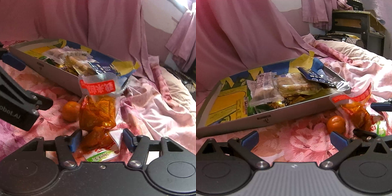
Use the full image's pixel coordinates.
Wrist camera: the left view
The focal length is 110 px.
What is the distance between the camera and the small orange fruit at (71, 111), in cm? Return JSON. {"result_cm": 16.7}
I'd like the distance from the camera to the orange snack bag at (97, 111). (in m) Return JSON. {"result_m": 0.135}
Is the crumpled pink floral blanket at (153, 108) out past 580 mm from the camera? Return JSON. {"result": false}
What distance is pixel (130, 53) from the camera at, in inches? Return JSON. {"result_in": 20.0}
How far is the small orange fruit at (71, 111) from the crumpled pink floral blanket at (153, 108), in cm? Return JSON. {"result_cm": 20.6}
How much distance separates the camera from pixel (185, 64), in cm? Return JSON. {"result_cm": 59.2}
